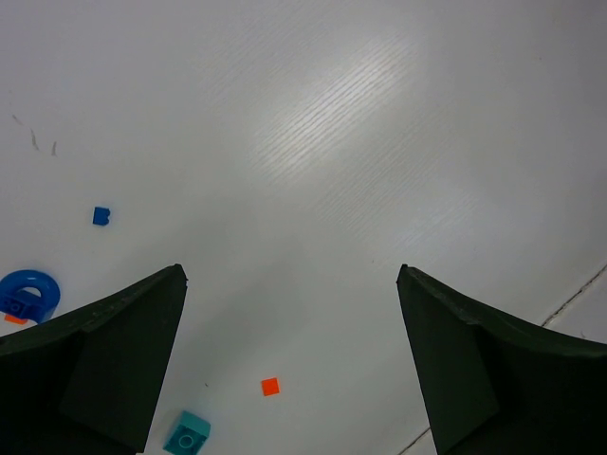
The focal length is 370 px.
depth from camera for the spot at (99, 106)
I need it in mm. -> 326 mm.
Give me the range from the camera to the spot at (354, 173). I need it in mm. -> 367 mm.
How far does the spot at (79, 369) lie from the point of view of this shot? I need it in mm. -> 81 mm.
